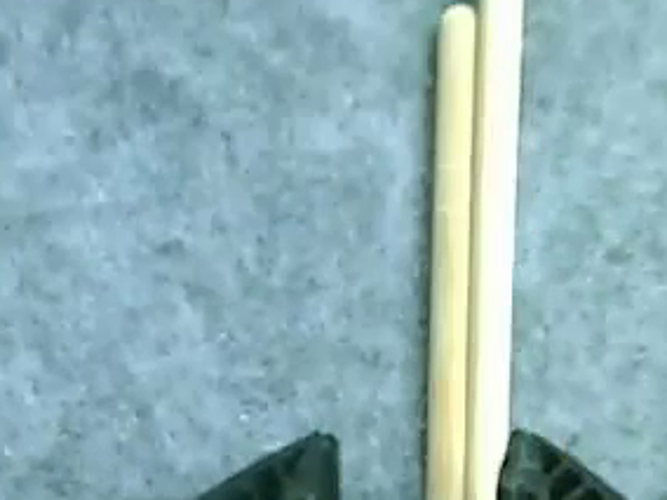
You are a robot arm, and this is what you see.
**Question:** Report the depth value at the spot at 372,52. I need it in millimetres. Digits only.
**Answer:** 143

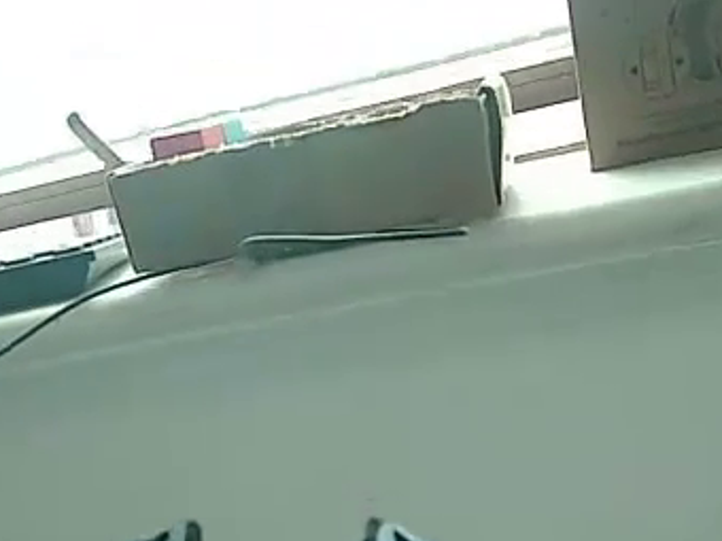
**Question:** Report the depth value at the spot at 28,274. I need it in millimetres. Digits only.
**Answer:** 480

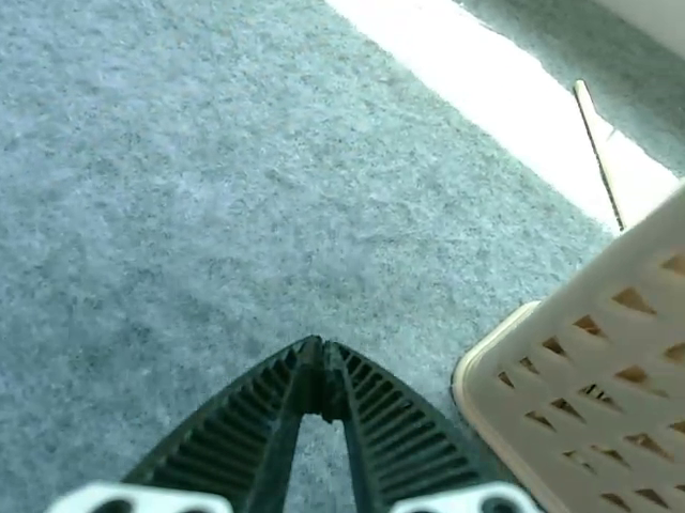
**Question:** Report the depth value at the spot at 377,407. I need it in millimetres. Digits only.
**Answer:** 101

